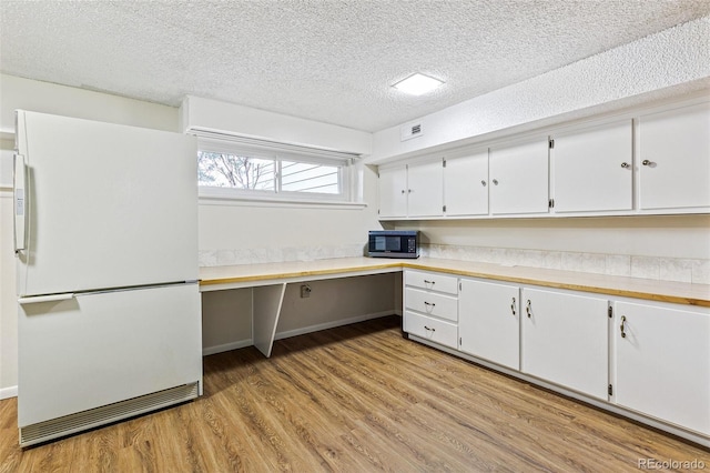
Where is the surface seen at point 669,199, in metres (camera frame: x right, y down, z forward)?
(1.87, -0.22, 2.07)

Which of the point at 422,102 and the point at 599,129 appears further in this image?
the point at 422,102

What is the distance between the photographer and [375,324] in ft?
13.1

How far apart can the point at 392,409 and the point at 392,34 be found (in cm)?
220

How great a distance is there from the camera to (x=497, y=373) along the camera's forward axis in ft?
8.70

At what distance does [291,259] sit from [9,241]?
6.76ft

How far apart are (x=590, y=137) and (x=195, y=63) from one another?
8.83 ft

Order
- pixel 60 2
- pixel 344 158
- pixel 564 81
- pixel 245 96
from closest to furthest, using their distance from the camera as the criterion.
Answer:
pixel 60 2 < pixel 564 81 < pixel 245 96 < pixel 344 158

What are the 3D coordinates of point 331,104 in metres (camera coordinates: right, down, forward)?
(-0.21, -1.15, 3.05)

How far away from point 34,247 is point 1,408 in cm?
126

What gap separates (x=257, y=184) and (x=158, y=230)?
4.88ft

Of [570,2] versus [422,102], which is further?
[422,102]

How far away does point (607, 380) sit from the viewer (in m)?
2.05

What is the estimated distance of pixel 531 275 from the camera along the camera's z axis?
2.52 meters

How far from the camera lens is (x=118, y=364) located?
6.48 feet

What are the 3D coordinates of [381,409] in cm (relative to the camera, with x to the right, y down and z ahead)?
(16, 107, 216)

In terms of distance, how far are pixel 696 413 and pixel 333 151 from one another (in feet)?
10.9

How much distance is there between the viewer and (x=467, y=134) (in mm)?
2939

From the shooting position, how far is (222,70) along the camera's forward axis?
2348 millimetres

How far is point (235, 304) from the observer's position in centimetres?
324

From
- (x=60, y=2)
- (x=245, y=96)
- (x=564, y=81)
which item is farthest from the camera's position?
(x=245, y=96)

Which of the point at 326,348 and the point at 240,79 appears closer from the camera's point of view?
the point at 240,79

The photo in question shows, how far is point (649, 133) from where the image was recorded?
84.1 inches
